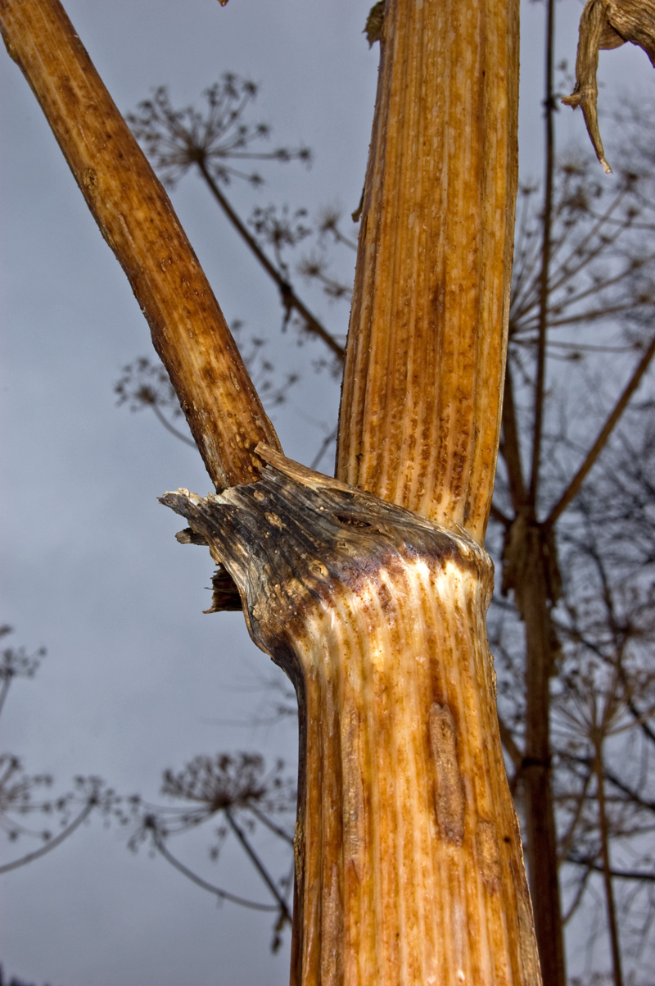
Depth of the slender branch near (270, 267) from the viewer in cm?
119.3
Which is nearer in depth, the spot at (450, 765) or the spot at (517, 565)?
spot at (450, 765)
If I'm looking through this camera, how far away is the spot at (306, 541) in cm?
35.9
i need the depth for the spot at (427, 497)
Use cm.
38.1
